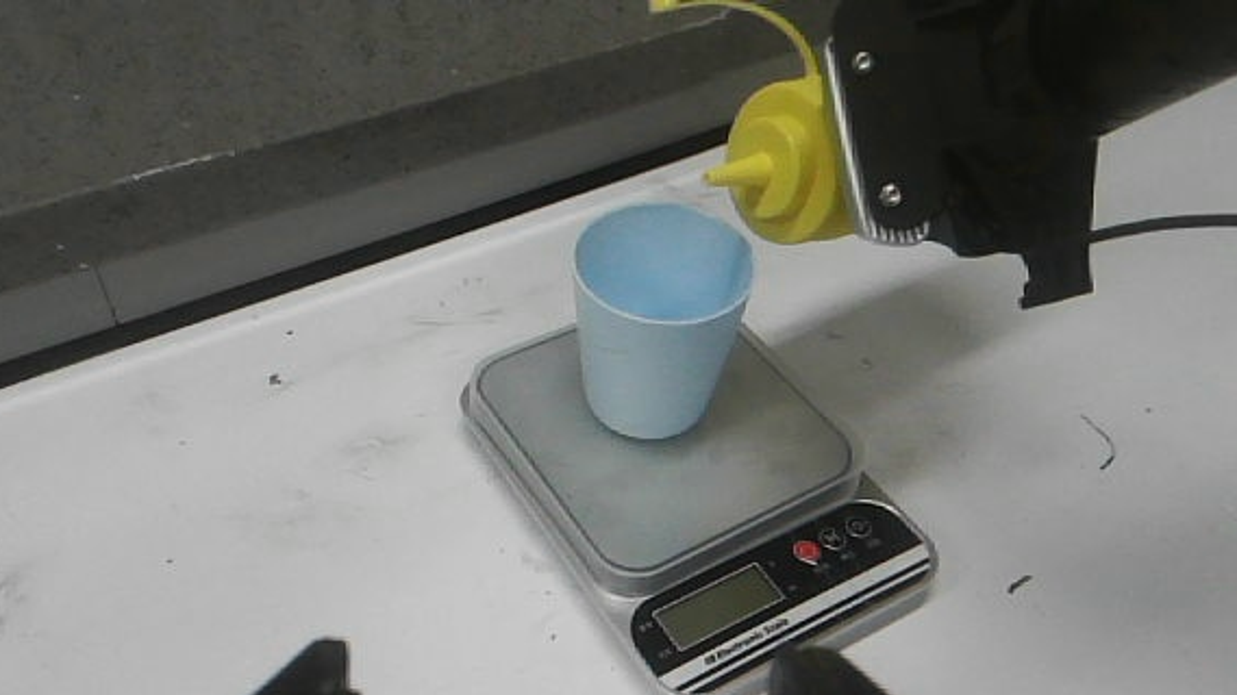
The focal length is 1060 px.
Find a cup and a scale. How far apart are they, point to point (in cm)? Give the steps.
Cup: at (659, 266), depth ≈ 46.7 cm
Scale: at (733, 541), depth ≈ 45.3 cm
Offset across the image ≈ 12.4 cm
Depth offset = 46.7 - 45.3 = 1.4 cm
Total distance = √(offset across the image² + depth offset²) = √(12.4² + 1.4²) = 12.5 cm
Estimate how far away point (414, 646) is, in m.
0.450
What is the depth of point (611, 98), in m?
0.617
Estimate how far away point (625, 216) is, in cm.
45.0
